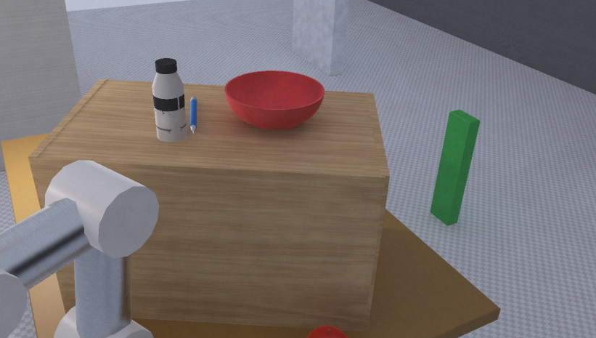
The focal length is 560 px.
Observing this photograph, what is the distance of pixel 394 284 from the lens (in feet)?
3.369

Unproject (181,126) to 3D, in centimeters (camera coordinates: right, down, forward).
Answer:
(-17.4, -6.4, 83.2)

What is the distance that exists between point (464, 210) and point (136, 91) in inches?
69.89

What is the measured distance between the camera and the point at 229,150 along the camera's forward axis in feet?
2.698

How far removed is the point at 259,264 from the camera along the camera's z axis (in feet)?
2.825

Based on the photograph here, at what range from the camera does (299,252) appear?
0.846 meters

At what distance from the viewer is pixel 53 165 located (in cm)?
78.3

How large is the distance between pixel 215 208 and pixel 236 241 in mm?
66

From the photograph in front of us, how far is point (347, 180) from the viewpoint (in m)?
0.778

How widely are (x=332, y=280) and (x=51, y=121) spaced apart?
6.828 ft

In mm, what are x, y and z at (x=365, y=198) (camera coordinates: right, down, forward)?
(96, 42, 792)

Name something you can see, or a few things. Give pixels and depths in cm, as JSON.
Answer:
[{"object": "bowl", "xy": [274, 97], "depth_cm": 95.5}, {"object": "pen", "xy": [193, 114], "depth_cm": 89.7}, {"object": "bottle", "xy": [169, 102], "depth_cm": 80.3}]

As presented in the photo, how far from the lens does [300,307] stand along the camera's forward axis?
0.904 meters

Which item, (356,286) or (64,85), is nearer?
(356,286)

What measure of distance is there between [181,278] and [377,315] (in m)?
0.338

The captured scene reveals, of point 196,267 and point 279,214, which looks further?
point 196,267

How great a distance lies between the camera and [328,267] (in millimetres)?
859

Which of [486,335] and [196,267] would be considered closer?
[196,267]
